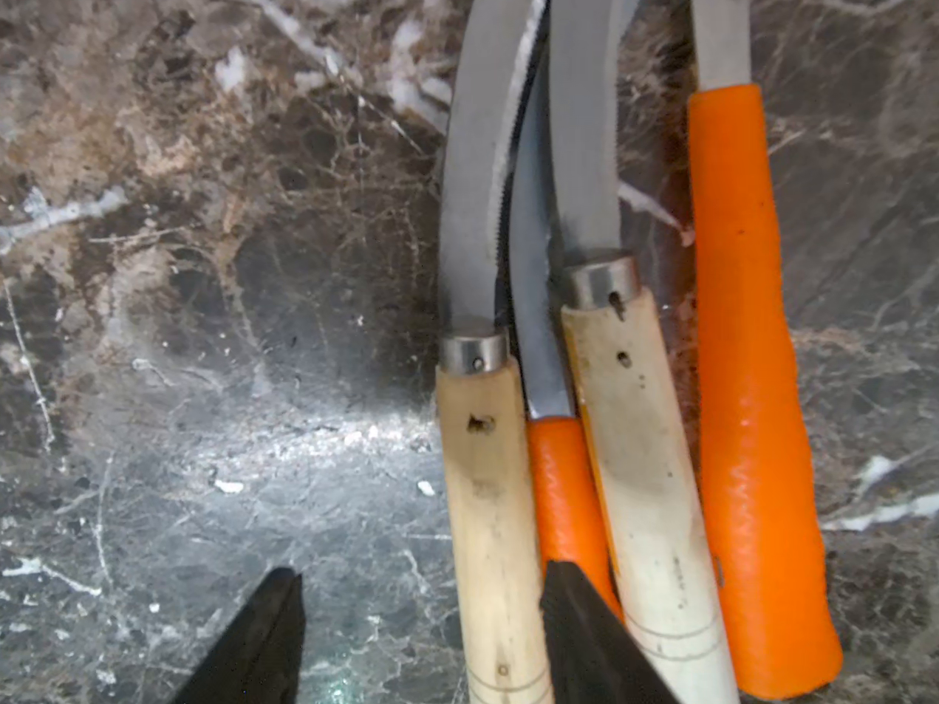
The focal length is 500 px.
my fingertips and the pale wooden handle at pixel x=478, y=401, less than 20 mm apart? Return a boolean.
False
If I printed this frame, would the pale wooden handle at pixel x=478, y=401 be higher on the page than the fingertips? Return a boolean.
True
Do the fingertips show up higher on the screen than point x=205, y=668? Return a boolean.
True
